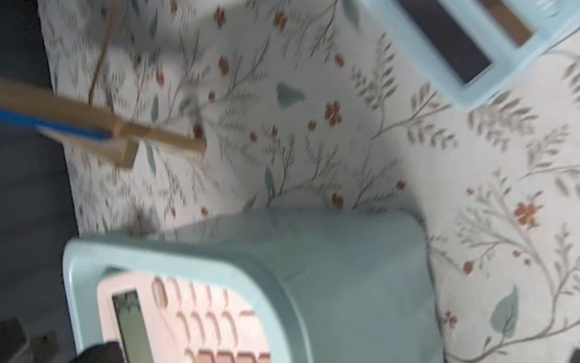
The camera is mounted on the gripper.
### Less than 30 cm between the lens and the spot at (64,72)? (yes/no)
no

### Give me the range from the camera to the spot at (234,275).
20.0 cm

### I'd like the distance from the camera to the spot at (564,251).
24.2 cm

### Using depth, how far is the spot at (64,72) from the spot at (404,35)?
56.5 cm

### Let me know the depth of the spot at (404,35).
23.5 cm

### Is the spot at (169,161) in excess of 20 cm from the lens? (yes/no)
yes

